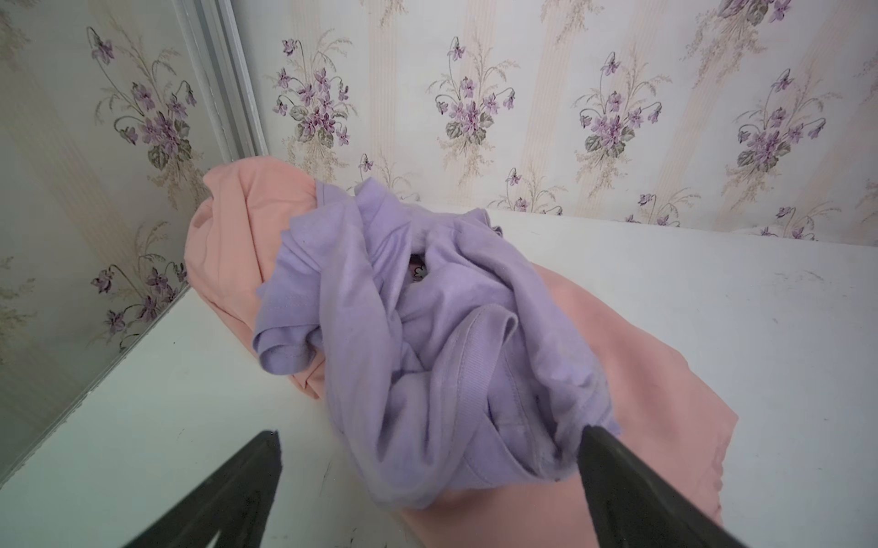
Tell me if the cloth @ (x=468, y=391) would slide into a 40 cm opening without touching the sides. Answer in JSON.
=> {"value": true}
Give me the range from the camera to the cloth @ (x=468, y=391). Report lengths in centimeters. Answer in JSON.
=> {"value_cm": 15.2}
